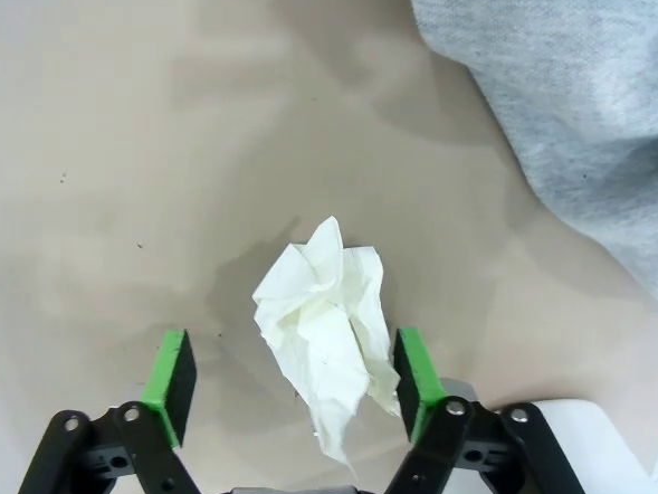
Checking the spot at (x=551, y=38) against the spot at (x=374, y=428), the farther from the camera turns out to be the spot at (x=374, y=428).
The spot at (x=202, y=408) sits one hundred sixty-six millimetres from the camera.
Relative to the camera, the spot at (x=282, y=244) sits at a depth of one hundred thirty-four millimetres.
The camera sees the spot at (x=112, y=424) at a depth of eighty-eight millimetres.
